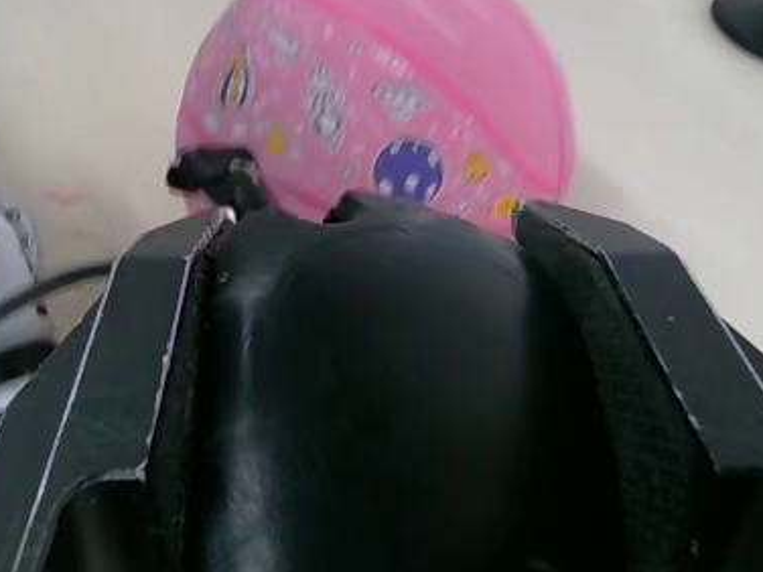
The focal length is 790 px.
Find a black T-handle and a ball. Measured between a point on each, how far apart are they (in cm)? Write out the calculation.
Black T-handle: at (360, 410), depth ≈ 6.8 cm
Ball: at (364, 86), depth ≈ 29.2 cm
Gap in the image plane ≈ 5.7 cm
Depth gap = 29.2 − 6.8 = 22.4 cm
Distance = √(gap in the image plane² + depth gap²) = √(5.7² + 22.4²) = 23.1 cm
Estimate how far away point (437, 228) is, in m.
0.084
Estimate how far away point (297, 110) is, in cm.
29.6
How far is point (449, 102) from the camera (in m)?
0.292
